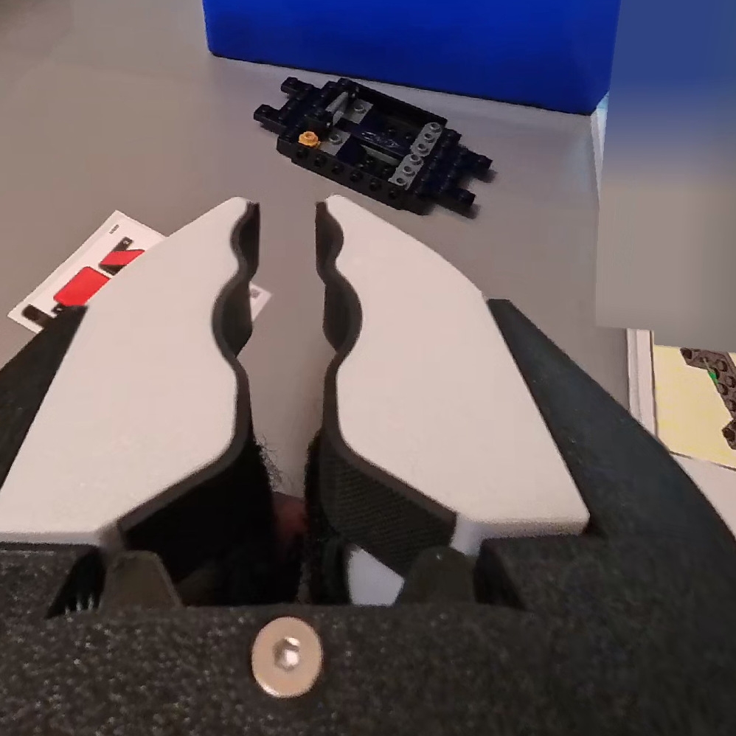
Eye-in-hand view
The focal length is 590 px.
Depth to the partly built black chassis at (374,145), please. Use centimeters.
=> 23.3
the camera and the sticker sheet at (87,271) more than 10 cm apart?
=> Yes
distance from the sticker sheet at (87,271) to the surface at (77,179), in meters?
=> 0.044
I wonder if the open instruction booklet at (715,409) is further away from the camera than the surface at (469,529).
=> Yes
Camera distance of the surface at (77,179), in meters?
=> 0.201
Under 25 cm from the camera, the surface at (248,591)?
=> Yes
